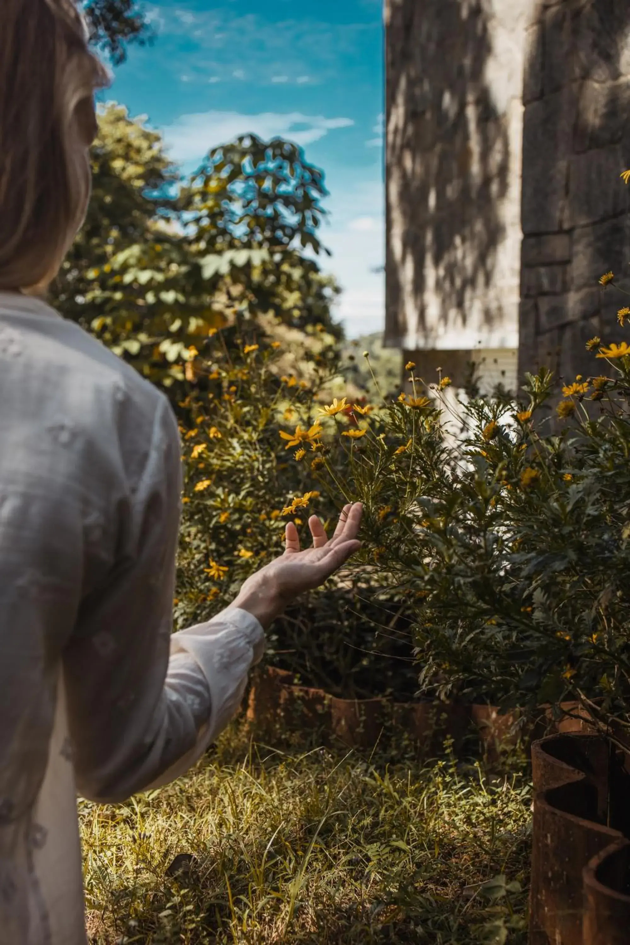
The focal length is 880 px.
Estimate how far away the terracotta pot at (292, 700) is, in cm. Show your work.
Edges: (247, 701), (329, 701)
True size ≈ 28.5 cm
Size in pixels = 329 - 247 = 82 px
Distance = focal length * true size / size in pixels = 880 * 28.5 / 82 = 305.9 cm
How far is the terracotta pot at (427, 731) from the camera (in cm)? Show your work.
Edges: (392, 721), (471, 721)
True size ≈ 25.0 cm
Size in pixels = 471 - 392 = 79 px
Distance = focal length * true size / size in pixels = 880 * 25.0 / 79 = 278.5 cm
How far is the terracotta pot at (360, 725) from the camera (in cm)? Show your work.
Edges: (331, 722), (382, 722)
True size ≈ 16.8 cm
Size in pixels = 382 - 331 = 51 px
Distance = focal length * true size / size in pixels = 880 * 16.8 / 51 = 289.9 cm
